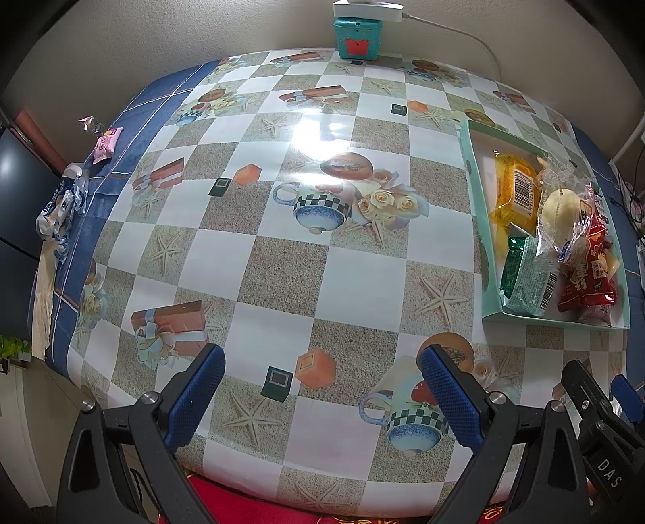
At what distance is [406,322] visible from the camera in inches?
7.13

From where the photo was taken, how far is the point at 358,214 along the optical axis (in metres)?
0.212

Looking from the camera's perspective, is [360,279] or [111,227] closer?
[360,279]

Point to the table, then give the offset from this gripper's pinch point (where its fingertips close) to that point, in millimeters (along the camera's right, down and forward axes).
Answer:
[281, 274], offset (-32, -37, 70)

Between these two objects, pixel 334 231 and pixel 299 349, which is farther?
pixel 334 231

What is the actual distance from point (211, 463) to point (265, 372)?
10.3 cm

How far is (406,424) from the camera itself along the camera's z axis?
156mm

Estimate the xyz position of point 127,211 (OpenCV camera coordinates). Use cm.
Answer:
(-25.2, -8.6, 24.2)

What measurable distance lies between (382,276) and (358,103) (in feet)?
0.781

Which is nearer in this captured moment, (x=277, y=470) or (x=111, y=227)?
(x=277, y=470)

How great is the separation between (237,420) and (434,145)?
0.337 metres

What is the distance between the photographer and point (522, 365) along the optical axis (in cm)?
15.8

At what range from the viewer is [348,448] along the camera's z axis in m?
0.152

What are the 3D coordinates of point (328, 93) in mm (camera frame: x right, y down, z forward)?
(10, -255, 276)

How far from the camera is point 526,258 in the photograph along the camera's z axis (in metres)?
0.149

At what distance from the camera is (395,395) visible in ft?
0.540

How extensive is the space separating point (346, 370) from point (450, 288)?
107mm

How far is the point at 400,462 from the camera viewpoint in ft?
0.472
